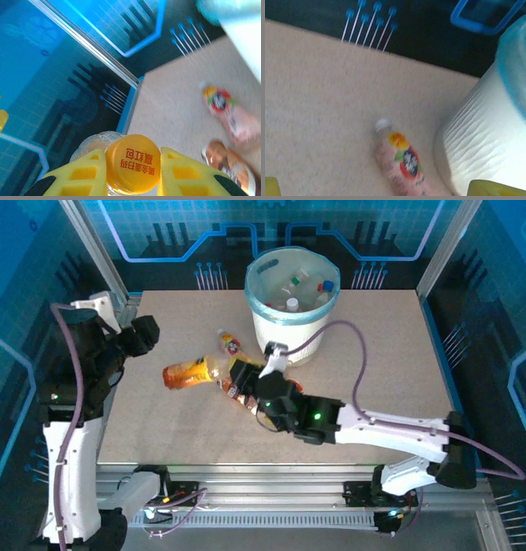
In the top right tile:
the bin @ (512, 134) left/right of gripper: Right
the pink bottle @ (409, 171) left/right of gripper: Right
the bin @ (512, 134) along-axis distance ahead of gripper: 9.7 inches
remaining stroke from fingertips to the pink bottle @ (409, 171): 11.9 inches
